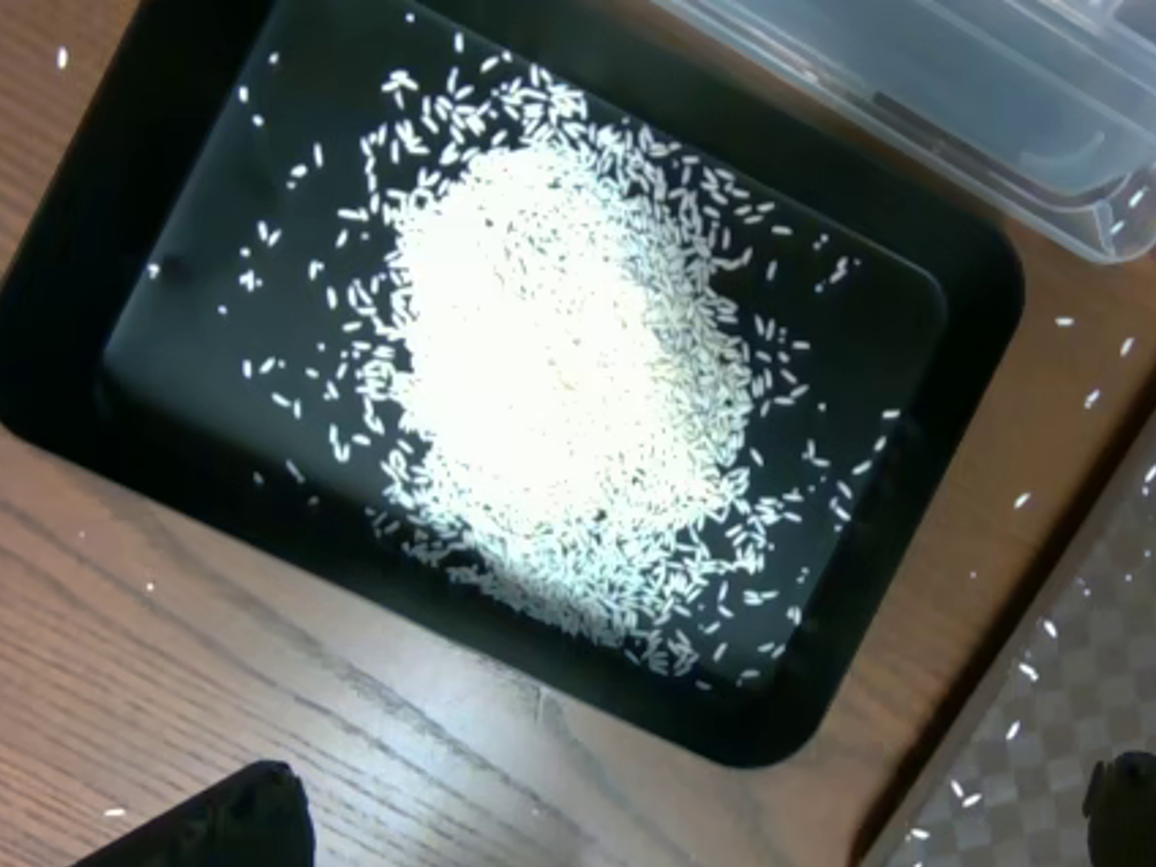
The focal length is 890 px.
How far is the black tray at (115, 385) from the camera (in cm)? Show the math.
Actual size ≈ 28.0 cm
Edges: (85, 119), (923, 511)
Apparent size = sqrt((923 - 85)^2 + (511 - 119)^2) = 925 px
Distance = focal length * actual size / apparent size = 890 * 28.0 / 925 = 26.9 cm
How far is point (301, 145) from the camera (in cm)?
28.9
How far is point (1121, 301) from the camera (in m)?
0.315
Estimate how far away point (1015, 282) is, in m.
0.283
